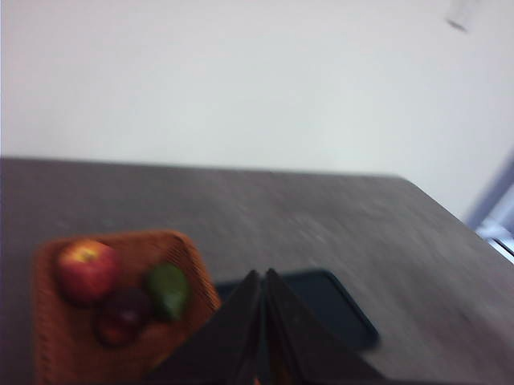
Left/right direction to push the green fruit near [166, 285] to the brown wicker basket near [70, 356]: left.
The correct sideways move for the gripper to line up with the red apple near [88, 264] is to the left.
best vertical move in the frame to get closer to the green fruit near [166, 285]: down
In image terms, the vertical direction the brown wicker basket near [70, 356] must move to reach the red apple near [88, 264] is up.
